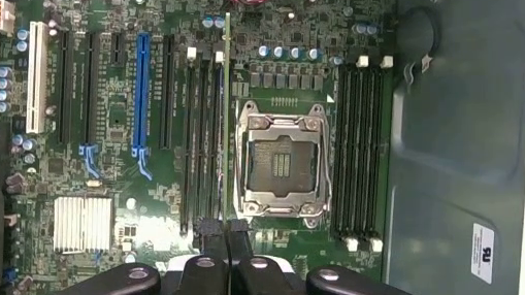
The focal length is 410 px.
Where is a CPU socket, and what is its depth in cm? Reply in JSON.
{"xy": [282, 176], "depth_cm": 33.2}
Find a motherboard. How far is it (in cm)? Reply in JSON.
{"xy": [167, 107], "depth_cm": 32.7}
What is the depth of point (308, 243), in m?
0.337
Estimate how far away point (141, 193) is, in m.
0.330
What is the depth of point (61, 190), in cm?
32.7
